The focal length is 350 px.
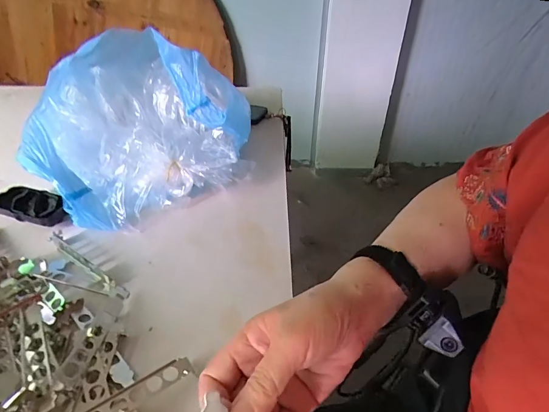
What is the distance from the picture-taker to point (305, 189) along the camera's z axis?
1.63 meters

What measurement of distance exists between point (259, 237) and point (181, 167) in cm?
16.0

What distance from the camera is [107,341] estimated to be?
346 mm

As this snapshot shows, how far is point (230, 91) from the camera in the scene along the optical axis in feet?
1.86

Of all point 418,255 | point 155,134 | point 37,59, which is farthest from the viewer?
point 37,59

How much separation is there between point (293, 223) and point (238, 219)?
1.06m

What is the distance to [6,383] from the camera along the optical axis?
27.4 centimetres

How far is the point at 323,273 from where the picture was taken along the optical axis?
4.630 ft

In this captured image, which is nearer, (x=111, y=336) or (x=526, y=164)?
(x=526, y=164)

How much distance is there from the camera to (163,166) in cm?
50.9

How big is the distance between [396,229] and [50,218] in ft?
1.48

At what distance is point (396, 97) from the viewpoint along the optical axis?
5.062 ft

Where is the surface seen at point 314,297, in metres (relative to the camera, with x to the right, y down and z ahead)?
(0.030, 0.070, 0.270)

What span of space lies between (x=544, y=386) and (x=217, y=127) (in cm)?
44.9

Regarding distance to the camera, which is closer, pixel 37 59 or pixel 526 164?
pixel 526 164

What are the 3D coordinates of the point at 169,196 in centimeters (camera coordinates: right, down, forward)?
(-15.7, -1.4, 52.8)

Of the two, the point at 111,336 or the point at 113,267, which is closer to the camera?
the point at 111,336

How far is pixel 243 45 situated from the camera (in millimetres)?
1623

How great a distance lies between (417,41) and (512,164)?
1318mm

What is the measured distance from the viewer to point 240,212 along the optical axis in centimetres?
52.0

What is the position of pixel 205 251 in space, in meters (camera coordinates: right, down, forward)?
(-0.090, 0.060, 0.460)

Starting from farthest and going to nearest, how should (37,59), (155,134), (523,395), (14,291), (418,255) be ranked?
(37,59)
(155,134)
(14,291)
(418,255)
(523,395)

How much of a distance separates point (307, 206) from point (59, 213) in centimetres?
119.8
